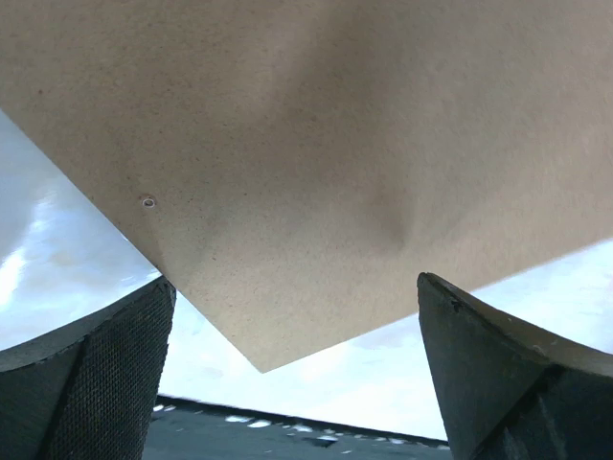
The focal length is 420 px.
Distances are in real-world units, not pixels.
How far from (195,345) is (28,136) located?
4.26 inches

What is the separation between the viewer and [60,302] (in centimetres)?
14.4

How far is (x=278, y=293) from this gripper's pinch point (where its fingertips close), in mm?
16

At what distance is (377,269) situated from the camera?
165 mm

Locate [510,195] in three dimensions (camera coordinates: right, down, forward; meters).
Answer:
(0.075, -0.013, 0.154)

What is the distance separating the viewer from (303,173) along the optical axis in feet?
0.416

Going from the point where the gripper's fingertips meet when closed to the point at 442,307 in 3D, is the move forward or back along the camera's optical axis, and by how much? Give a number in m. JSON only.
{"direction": "back", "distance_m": 0.027}

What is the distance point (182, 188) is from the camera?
0.122 meters

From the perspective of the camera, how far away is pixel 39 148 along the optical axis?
0.347 ft

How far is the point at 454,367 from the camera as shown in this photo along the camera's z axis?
114 millimetres

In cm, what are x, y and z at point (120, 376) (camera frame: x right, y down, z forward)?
(-4.6, 3.6, 10.1)

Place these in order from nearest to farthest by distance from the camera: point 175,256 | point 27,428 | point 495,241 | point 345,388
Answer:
1. point 27,428
2. point 175,256
3. point 495,241
4. point 345,388

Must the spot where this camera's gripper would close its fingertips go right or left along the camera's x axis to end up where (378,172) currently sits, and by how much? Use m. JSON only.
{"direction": "right", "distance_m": 0.027}

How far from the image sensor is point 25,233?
12.2 centimetres

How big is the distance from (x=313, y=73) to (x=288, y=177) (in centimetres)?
3.3

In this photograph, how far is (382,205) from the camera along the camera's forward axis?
0.142m

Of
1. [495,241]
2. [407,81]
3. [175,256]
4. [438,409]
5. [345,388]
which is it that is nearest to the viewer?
[407,81]

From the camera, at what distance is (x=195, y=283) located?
0.150m

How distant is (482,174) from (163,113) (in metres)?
0.105

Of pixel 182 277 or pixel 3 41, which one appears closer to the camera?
pixel 3 41

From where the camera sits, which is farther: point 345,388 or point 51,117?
point 345,388

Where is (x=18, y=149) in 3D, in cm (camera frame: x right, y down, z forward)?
(-7.5, -2.1, 10.5)

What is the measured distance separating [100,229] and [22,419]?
0.238 feet

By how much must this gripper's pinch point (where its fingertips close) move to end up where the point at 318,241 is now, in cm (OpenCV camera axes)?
(0.8, -1.5, -0.2)

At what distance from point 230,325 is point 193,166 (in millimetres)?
78

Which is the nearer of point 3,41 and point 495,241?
point 3,41

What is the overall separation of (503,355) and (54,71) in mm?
118
